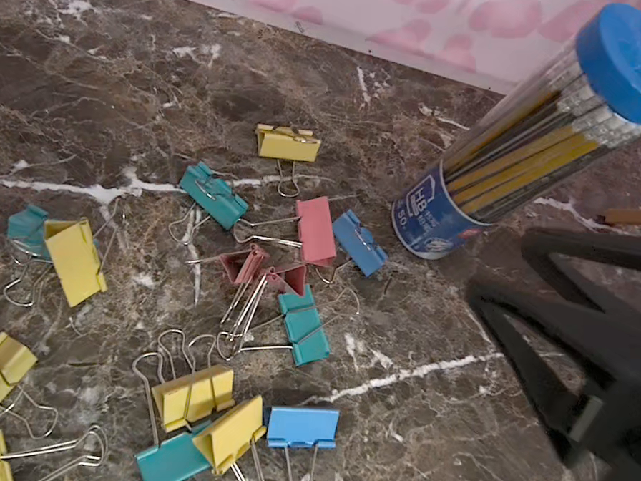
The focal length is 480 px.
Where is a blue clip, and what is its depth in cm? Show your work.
Position in the image: (301, 427)
Edges: (268, 426), (337, 427)
Span in pixels = √((337 − 268)² + (427 − 426)²) = 69 px
True span ≈ 5.0 cm
Depth = focal length × true span ÷ span in pixels = 480 × 5.0 ÷ 69 = 34.8 cm
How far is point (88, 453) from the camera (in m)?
0.297
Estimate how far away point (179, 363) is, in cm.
33.2
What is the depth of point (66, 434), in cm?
29.6
